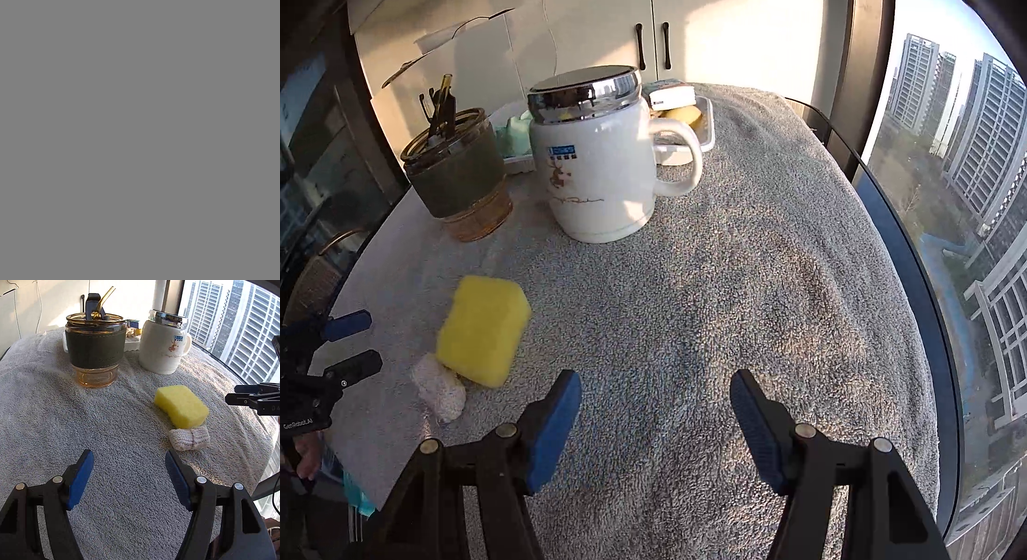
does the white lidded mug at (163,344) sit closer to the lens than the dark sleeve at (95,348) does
Nope.
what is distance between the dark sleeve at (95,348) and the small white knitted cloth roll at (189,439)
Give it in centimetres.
My estimate is 15.4 cm.
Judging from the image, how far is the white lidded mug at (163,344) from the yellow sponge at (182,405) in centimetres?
roughly 11.8 cm
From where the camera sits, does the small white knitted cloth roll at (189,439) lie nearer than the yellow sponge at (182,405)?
Yep.
